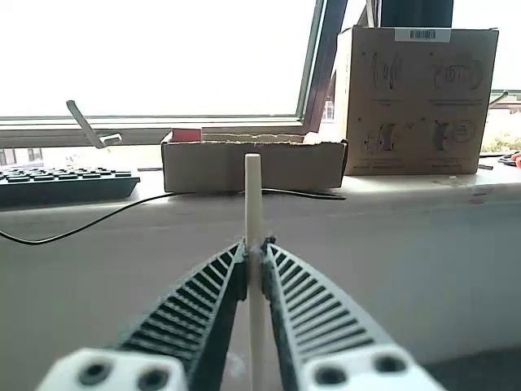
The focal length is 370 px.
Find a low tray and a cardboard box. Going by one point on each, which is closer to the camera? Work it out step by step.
Low tray: at (205, 169), depth ≈ 35.8 cm
Cardboard box: at (415, 97), depth ≈ 46.3 cm
Comparison: 35.8 < 46.3
Answer: low tray
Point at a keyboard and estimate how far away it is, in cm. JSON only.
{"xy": [66, 183], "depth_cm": 33.5}
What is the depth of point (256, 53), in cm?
70.5
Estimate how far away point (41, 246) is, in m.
0.344
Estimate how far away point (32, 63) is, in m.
0.625
